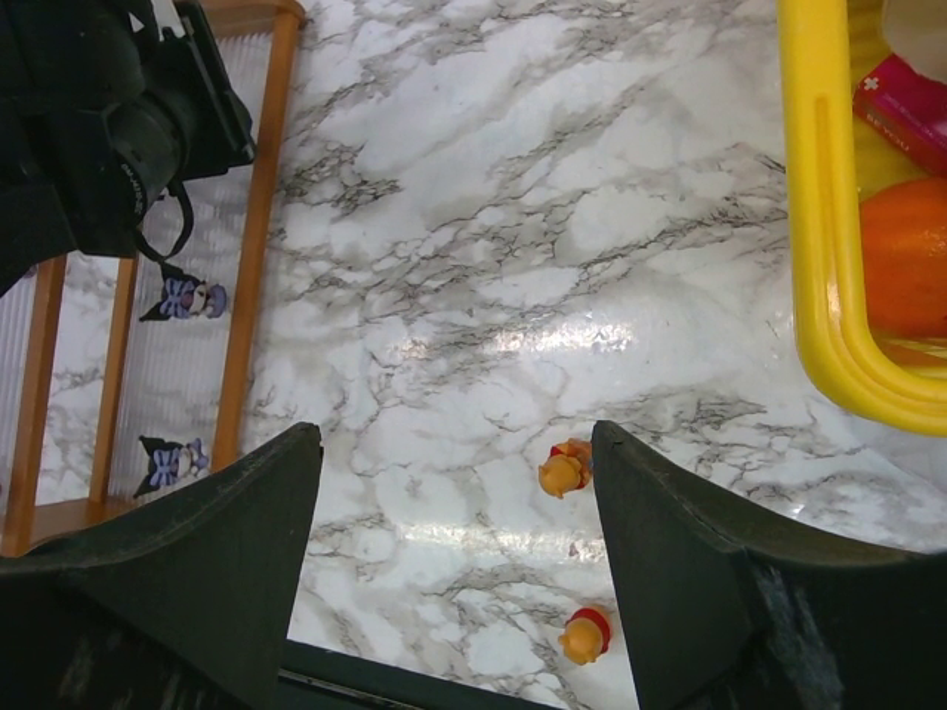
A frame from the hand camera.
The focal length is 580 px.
Can you estimate how wide the orange toy at (586, 636) actually is? Use a full sentence.
Answer: The breadth of the orange toy at (586, 636) is about 27 millimetres.
Hey, which is nearer the camera, the yellow basket or the orange toy at (586, 636)? Use a full sentence.
Answer: The nearer to the camera, of the yellow basket and the orange toy at (586, 636), is the yellow basket.
